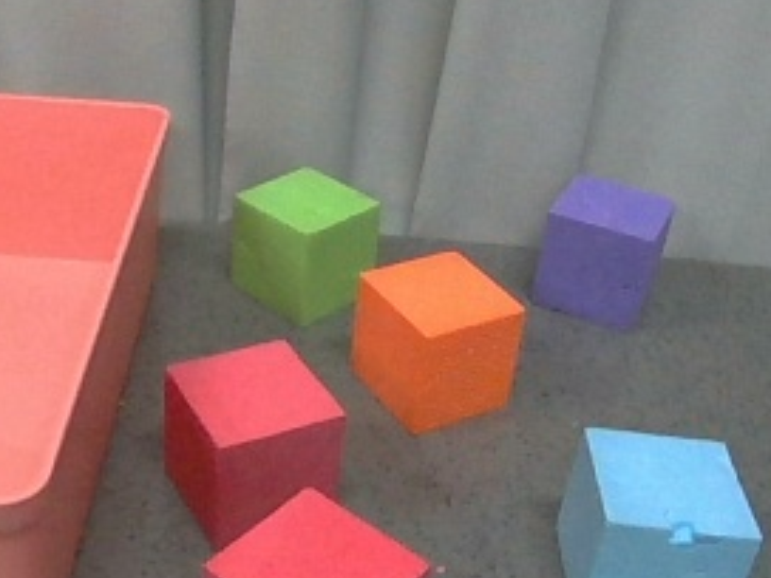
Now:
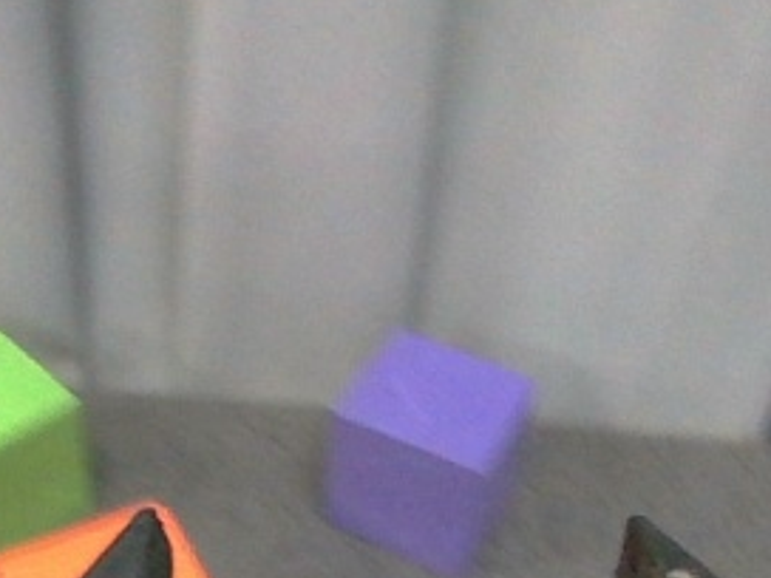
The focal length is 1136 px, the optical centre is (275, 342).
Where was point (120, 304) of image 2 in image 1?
[372, 170]
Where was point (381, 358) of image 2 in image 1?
[572, 187]
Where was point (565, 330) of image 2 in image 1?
[685, 184]
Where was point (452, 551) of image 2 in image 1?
[625, 307]
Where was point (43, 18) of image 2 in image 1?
out of view
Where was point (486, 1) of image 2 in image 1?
out of view
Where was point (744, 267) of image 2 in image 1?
out of view
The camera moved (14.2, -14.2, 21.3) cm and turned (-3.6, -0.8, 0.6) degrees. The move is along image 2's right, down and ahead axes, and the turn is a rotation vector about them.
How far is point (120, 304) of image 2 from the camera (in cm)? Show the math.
In image 1: (372, 170)
Lens distortion: small
Corrected for the turn = (372, 170) rotated by (3.6, 0.8, -0.6) degrees = (387, 95)
Shift in x = 387 − 120 = 267 px
Pixels from centre = 387 − 275 = 112 px
Depth = (focal length × move right − pixels from centre × move ahead) / shift = (1136 × 14.2 − 112 × 21.3) / 267 = (16131.2 − 2385.6) / 267 = 13745.6 / 267 = 51.5 cm
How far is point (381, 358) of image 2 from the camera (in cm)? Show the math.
In image 1: (572, 187)
Lens distortion: small
Corrected for the turn = (572, 187) rotated by (3.6, 0.8, -0.6) degrees = (590, 110)
Shift in y = 110 − 358 = -248 px
Pixels from centre = 110 − 342 = -232 px
Depth = (focal length × move down − pixels from centre × move ahead) / shift = (1136 × (-14.2) − (-232) × 21.3) / (-248) = (-16131.2 − (-4941.6)) / (-248) = -11189.6 / (-248) = 45.1 cm
